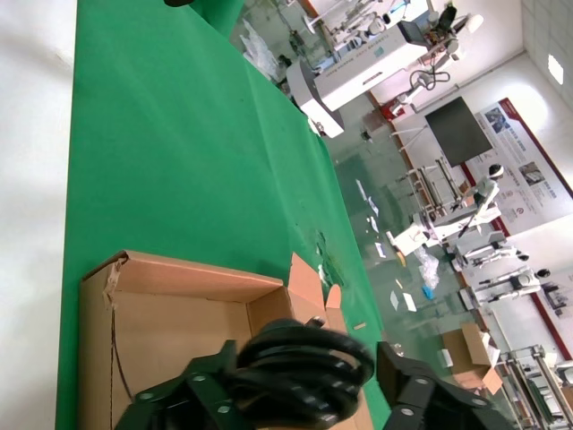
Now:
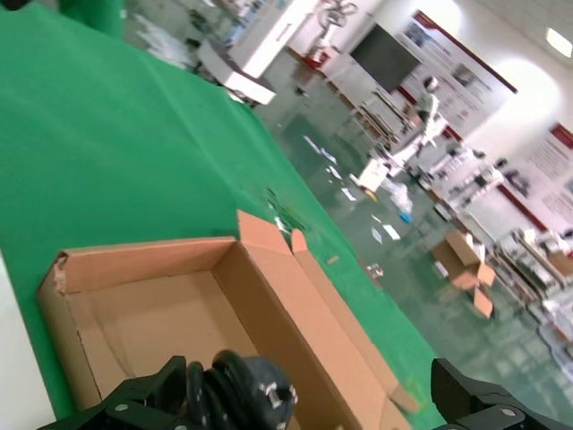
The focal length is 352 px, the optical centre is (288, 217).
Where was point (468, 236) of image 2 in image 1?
[486, 335]
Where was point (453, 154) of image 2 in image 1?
[495, 246]
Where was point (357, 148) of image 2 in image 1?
[402, 207]
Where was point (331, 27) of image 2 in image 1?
[419, 88]
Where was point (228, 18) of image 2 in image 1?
[324, 48]
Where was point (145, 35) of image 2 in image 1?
[245, 40]
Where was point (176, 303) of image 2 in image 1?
[205, 330]
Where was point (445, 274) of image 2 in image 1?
[449, 364]
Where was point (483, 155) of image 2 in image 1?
[527, 258]
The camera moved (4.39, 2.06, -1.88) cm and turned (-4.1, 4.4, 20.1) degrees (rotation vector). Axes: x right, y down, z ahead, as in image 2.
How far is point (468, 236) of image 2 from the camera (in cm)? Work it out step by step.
Same point in image 1: (486, 335)
Lens distortion: small
Corrected for the turn = (486, 335) rotated by (4.1, -4.4, -20.1) degrees = (472, 238)
Disparity in x = 472 - 468 = 4 px, too small to triangulate
Depth by eye ≈ 392.2 cm
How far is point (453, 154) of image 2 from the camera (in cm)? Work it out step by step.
Same point in image 1: (495, 246)
Lens distortion: small
Corrected for the turn = (495, 246) rotated by (4.1, -4.4, -20.1) degrees = (454, 155)
Disparity in x = 454 - 453 = 1 px, too small to triangulate
Depth by eye ≈ 632.4 cm
